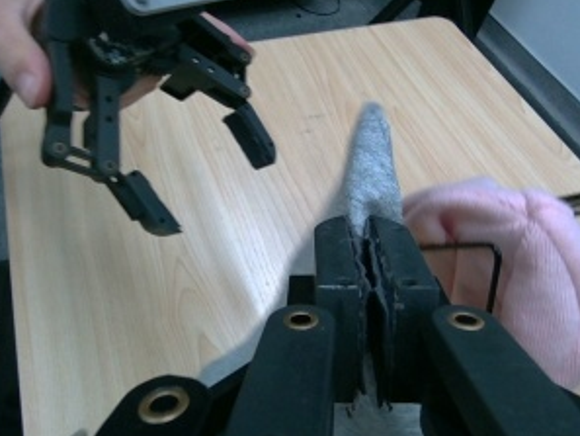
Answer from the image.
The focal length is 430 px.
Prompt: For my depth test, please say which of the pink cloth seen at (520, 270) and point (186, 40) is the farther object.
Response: point (186, 40)

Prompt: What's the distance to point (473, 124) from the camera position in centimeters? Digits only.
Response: 50.1

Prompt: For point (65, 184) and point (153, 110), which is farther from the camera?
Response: point (153, 110)

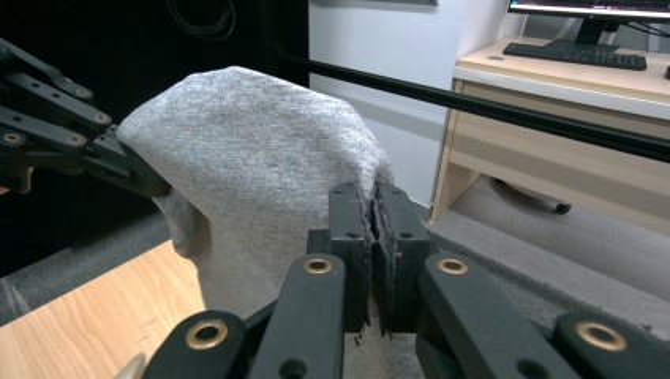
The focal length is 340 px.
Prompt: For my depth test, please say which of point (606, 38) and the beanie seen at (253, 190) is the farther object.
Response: point (606, 38)

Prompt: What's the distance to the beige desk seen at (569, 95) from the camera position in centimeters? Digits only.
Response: 102.6

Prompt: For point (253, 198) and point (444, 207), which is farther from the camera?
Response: point (444, 207)

